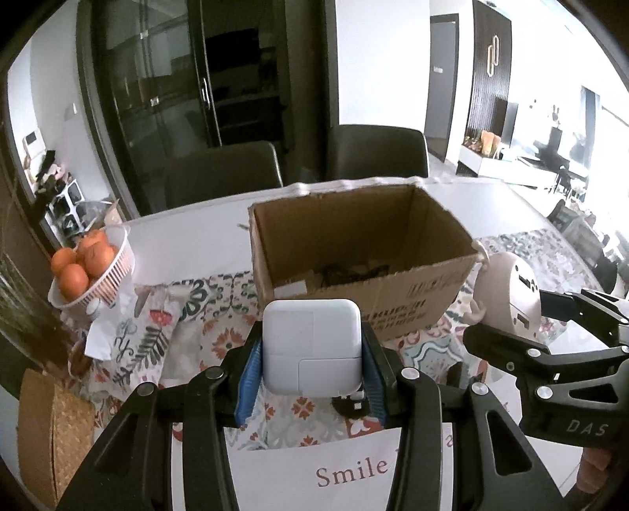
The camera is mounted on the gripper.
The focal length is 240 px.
Tell me how wide the white charger seen at x=311, y=339 is. Say it as you would aloud.
Answer: Four centimetres
If I drew a straight line from the white charger seen at x=311, y=339 to the cardboard box seen at x=394, y=231, how long would it be? Say it as you would aloud.
Answer: Thirty centimetres
Which of the two, the patterned table cover or the white charger seen at x=311, y=339, is further from the camera?
Answer: The patterned table cover
